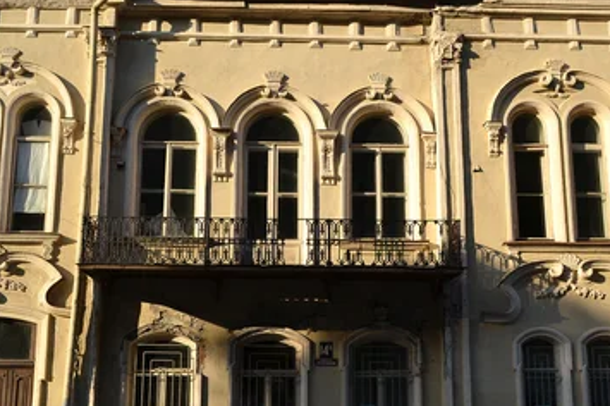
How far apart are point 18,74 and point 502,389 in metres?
9.69

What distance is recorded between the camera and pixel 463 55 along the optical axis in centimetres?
1509

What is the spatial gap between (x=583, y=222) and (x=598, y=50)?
312 centimetres

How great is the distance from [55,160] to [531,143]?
820cm

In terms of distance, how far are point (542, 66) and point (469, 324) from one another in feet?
15.8

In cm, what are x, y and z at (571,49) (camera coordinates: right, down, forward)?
(472, -272, 1528)

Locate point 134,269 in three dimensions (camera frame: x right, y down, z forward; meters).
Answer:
(-2.60, 1.01, 12.92)

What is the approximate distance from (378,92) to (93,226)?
5356 mm

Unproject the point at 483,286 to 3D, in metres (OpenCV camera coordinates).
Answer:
(2.94, 1.38, 14.03)

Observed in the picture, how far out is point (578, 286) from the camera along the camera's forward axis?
46.4 feet

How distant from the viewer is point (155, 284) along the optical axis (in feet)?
45.1

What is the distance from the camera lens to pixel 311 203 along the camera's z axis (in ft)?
47.0

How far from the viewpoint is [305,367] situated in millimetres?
13632

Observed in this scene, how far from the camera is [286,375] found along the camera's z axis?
45.1 ft

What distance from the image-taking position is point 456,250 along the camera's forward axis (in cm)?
1375

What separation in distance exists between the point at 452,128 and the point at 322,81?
94.5 inches

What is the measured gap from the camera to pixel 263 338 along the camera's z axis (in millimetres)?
13804

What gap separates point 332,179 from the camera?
1449 centimetres
